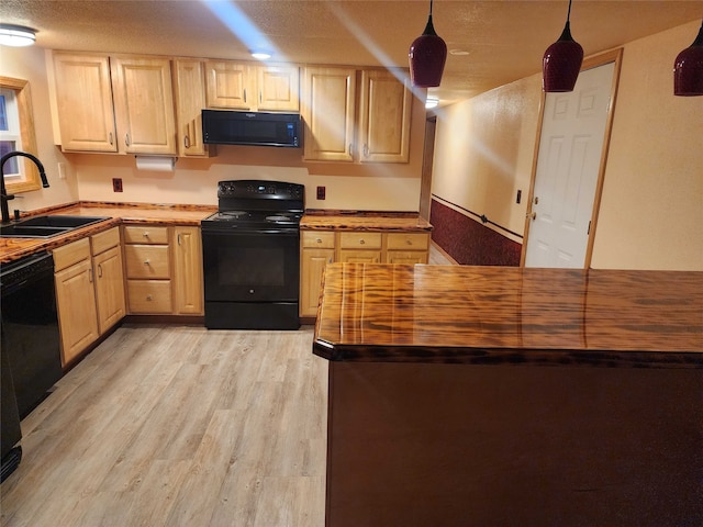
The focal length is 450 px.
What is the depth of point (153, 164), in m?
3.73
